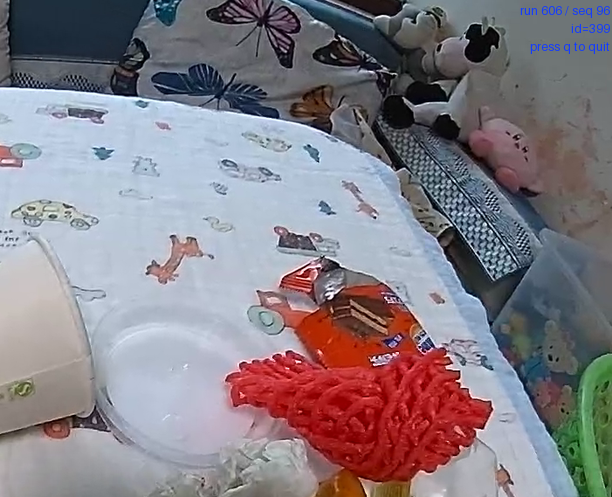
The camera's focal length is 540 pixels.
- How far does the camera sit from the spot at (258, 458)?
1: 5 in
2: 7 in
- 2
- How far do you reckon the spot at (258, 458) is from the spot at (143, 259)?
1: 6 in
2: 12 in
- 1
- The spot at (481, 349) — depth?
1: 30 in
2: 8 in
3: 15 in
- 3
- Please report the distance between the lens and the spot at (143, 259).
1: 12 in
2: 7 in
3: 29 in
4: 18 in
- 1
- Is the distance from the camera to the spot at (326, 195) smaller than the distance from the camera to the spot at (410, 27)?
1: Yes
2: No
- 1
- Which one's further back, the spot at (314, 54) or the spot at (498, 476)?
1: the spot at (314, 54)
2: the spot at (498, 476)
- 1
